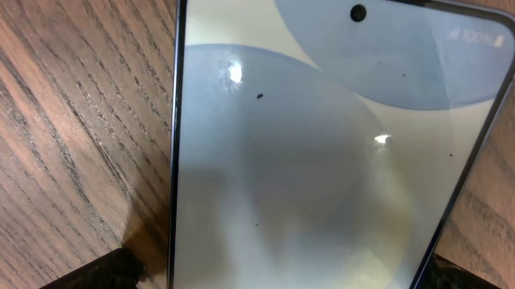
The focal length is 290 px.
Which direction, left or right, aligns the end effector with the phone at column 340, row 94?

Right!

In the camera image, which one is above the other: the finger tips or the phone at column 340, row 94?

The phone at column 340, row 94

